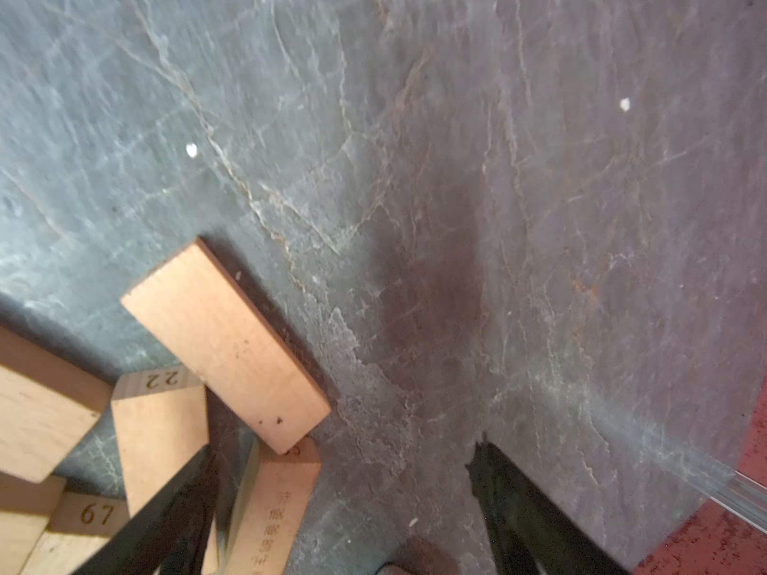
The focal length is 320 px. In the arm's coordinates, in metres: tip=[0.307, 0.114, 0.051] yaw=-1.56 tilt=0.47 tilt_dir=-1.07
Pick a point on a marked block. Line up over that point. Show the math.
Marked block: pixel (186, 303)
Where the gripper would land: (314, 409)
Error right in the picture ≈ -0.040 m
Error up in the picture ≈ 0.043 m
Picture right, in the arm's axes = (cos(yaw), sin(yaw)) = (cos(-1.56), sin(-1.56)) = (0.011, -1.000)
Picture up, in the arm's axes = (-sin(yaw), cos(yaw)) = (1.000, 0.011)
Move = error right × picture right + error up × picture up = -0.040 × (0.011, -1.000) + 0.043 × (1.000, 0.011) = (0.043, 0.040) m
New position = tip + move = (0.307, 0.114) + (0.043, 0.040) = (0.350, 0.154) m
Length of the move = √(0.043² + 0.040²) = 0.059 m
Lined up before moving (within 0.02 m)? 0.059 ≥ 0.02, so no
